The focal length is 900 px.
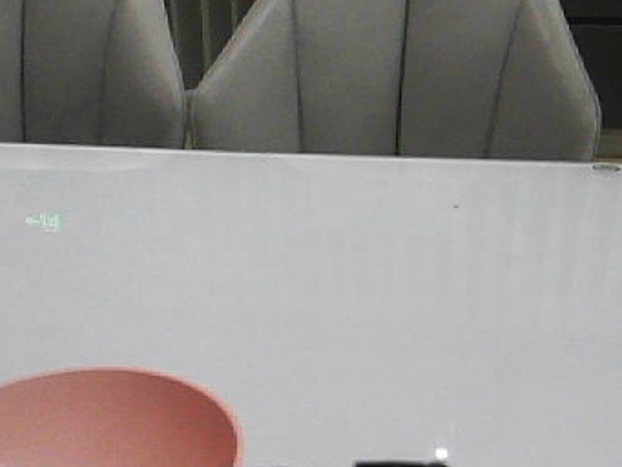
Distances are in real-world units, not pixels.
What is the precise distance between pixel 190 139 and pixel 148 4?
0.189 m

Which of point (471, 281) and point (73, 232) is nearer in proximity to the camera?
point (471, 281)

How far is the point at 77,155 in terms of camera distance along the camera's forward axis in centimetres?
89.2

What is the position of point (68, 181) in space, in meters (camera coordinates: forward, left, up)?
(0.821, 0.220, 0.047)

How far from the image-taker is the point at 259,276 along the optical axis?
627 mm

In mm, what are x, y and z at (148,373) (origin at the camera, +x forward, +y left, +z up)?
(386, 70, -60)

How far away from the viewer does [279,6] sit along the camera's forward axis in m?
1.151

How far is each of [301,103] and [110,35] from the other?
25.8 centimetres

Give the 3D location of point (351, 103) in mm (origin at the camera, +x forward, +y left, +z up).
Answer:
(1168, -52, 167)

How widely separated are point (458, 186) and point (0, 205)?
0.394m

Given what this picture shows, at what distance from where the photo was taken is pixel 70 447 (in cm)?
37.8

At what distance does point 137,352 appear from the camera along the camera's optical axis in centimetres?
52.9

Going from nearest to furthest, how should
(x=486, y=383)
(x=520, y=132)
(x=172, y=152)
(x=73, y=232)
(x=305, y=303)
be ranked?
(x=486, y=383), (x=305, y=303), (x=73, y=232), (x=172, y=152), (x=520, y=132)

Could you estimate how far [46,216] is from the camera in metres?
0.737

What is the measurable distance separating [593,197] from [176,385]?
50.2 centimetres

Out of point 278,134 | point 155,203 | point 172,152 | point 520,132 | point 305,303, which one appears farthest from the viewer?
point 278,134

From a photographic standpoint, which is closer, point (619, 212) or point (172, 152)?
point (619, 212)

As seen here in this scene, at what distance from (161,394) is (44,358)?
0.167m

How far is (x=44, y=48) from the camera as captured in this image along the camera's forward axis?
121.2cm

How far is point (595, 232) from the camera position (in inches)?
27.56

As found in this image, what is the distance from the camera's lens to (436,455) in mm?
434

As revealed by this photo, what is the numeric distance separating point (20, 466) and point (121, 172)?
1.632ft

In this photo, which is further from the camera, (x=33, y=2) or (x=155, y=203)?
(x=33, y=2)
